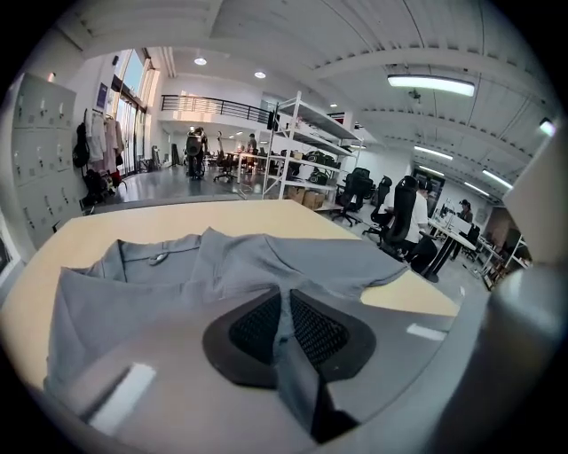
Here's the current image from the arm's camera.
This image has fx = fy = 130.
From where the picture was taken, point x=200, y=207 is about 42.9 cm away.
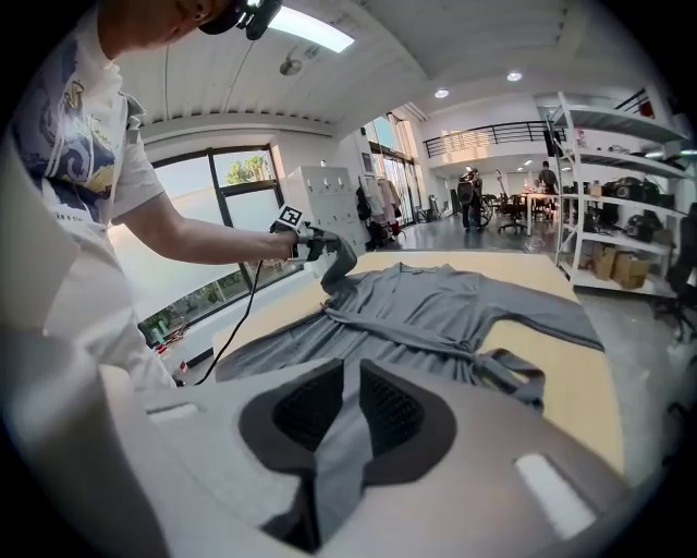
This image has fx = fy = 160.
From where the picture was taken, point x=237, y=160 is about 182.3 cm away.
